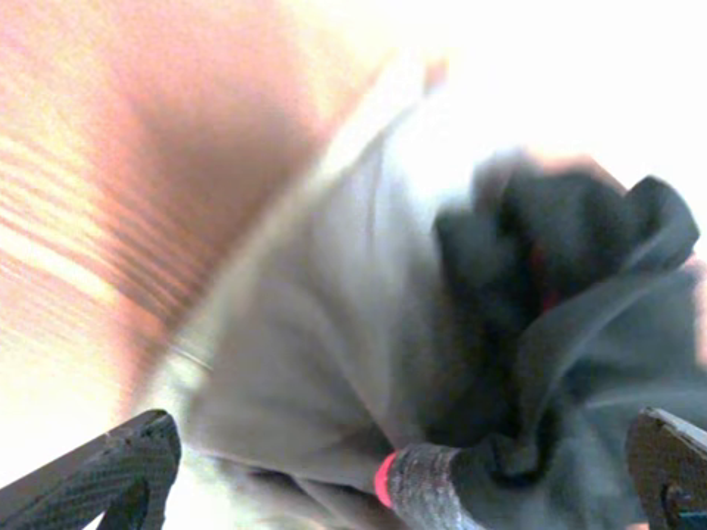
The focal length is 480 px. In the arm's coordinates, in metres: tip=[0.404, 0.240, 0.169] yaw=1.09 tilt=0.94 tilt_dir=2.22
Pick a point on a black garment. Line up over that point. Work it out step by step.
Black garment: at (564, 368)
Where the gripper would land: (238, 439)
Gap right in the picture: about 0.089 m
Gap up in the picture: about 0.025 m
Picture right, in the arm's axes = (cos(yaw), sin(yaw)) = (cos(1.09), sin(1.09)) = (0.462, 0.887)
Picture up, in the arm's axes = (-sin(yaw), cos(yaw)) = (-0.887, 0.462)
Move = gap right * picture right + gap up * picture up = 0.089 * (0.462, 0.887) + 0.025 * (-0.887, 0.462) = (0.019, 0.090) m
Goal = tip + move = (0.404, 0.240) + (0.019, 0.090) = (0.423, 0.330) m
Distance to move = sqrt(0.019^2 + 0.090^2) = 0.092 m
Lined up before moving (within 0.02 m)? 0.092 >= 0.02, so no
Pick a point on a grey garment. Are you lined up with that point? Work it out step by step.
Grey garment: at (345, 370)
Where the gripper would land: (238, 439)
Gap right in the picture: about 0.042 m
Gap up in the picture: about 0.032 m
Picture right, in the arm's axes = (cos(yaw), sin(yaw)) = (cos(1.09), sin(1.09)) = (0.462, 0.887)
Picture up, in the arm's axes = (-sin(yaw), cos(yaw)) = (-0.887, 0.462)
Move = gap right * picture right + gap up * picture up = 0.042 * (0.462, 0.887) + 0.032 * (-0.887, 0.462) = (-0.009, 0.052) m
Goal = tip + move = (0.404, 0.240) + (-0.009, 0.052) = (0.395, 0.292) m
Distance to move = sqrt((-0.009)^2 + 0.052^2) = 0.053 m
Lined up (within 0.02 m)? 0.053 >= 0.02, so no
